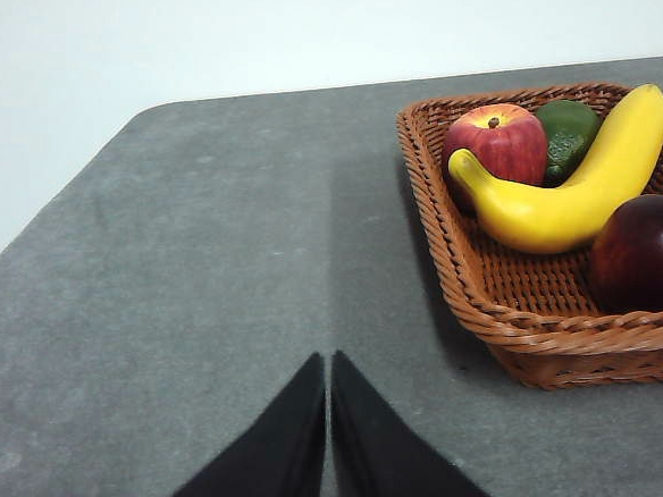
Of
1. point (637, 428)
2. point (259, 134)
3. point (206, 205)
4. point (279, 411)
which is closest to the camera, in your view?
point (279, 411)

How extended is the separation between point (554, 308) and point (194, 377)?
200 millimetres

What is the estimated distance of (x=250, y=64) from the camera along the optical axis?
68.3 cm

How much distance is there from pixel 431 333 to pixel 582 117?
201 millimetres

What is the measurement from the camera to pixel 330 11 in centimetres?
64.8

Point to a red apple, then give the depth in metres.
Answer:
(501, 141), 0.325 metres

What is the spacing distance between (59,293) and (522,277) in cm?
30.6

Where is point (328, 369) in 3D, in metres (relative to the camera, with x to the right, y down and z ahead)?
(-0.002, 0.065, 0.276)

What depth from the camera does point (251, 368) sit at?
0.282m

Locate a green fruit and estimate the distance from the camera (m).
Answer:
(570,135), 0.359 m

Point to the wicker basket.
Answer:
(491, 300)

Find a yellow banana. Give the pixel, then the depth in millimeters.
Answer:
(576, 187), 310 millimeters

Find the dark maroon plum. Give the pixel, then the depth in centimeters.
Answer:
(640,253), 24.6 centimeters

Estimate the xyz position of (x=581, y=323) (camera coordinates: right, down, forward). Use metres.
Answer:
(0.097, 0.029, 0.202)

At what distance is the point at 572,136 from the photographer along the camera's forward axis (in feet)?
1.175

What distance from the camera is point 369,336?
0.293 metres

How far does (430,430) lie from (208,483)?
185 mm

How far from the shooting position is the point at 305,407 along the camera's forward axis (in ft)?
0.309

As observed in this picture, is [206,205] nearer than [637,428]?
No

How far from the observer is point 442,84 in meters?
0.678

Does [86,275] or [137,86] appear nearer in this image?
[86,275]

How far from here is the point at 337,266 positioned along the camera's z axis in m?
0.353
